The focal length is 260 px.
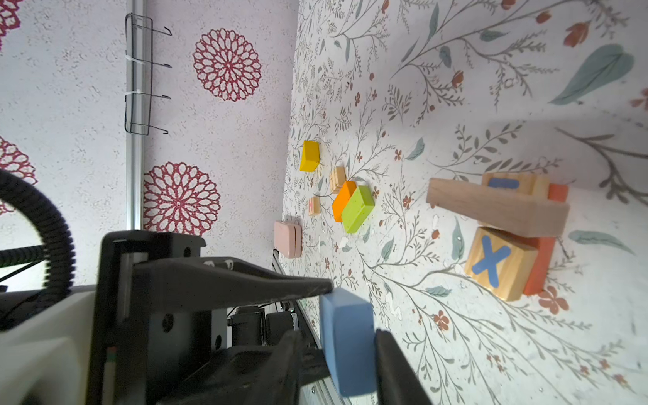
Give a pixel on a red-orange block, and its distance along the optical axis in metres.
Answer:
(543, 261), 0.138 metres

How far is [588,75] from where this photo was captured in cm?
12.7

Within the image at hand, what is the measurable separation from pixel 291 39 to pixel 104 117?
51.1cm

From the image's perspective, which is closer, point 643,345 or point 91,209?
point 643,345

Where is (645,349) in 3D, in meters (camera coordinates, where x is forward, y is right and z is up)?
(0.107, 0.142, -0.061)

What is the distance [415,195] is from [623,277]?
14.8 cm

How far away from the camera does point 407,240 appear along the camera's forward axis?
255mm

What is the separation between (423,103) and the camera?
240mm

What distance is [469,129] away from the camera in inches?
7.61

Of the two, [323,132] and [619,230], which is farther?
[323,132]

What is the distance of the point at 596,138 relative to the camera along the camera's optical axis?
0.405 ft

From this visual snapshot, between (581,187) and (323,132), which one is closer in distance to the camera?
(581,187)

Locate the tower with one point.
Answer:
(499, 230)

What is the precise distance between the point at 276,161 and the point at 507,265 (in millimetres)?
726

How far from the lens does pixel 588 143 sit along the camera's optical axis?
12.7 centimetres

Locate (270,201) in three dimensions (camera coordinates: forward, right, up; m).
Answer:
(0.821, -0.166, 0.004)

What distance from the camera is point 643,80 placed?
4.29 inches

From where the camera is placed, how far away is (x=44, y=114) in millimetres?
601

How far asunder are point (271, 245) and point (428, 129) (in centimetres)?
69.7
